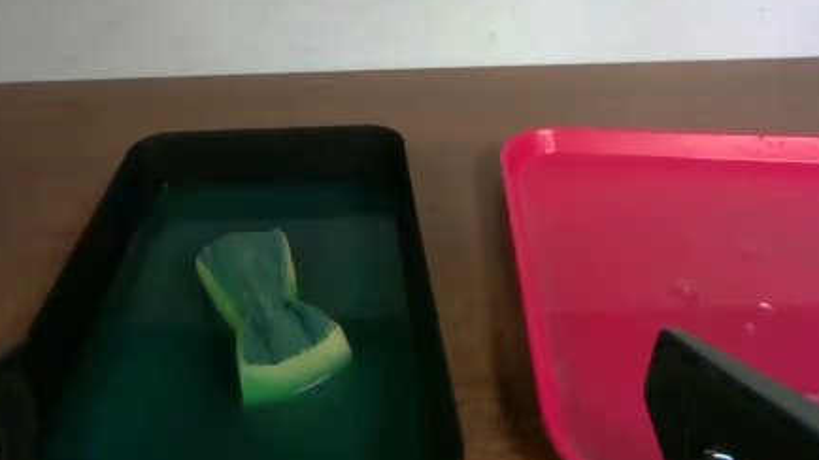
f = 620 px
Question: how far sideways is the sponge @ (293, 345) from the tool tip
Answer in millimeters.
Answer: Left: 26 mm.

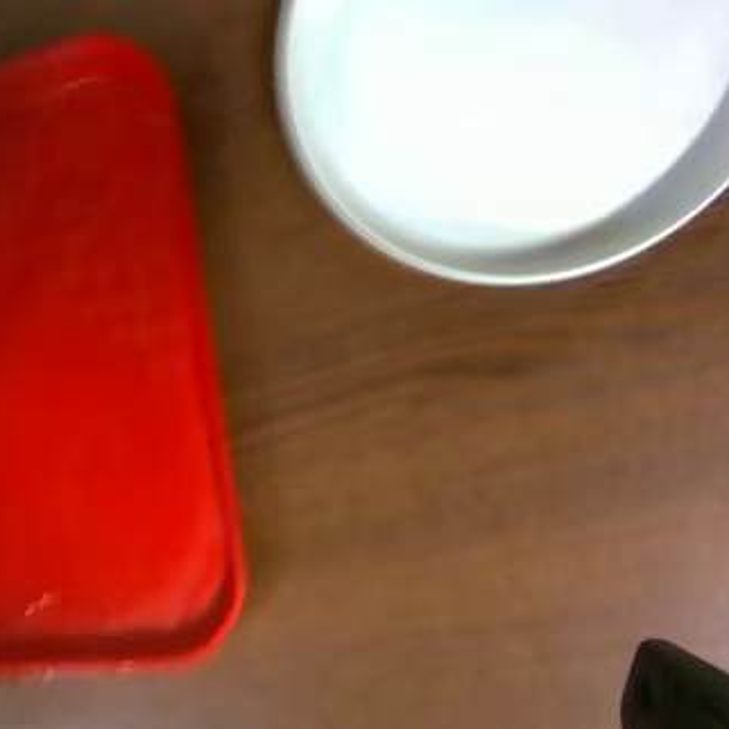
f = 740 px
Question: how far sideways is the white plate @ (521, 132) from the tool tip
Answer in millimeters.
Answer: Right: 101 mm.

